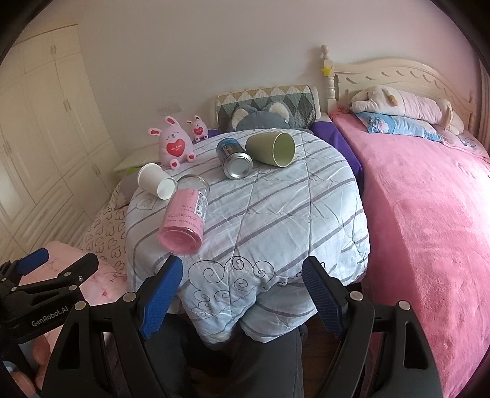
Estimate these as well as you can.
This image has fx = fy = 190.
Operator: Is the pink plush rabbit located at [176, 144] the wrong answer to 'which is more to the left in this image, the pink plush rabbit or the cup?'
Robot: no
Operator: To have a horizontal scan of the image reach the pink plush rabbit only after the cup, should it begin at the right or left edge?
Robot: right
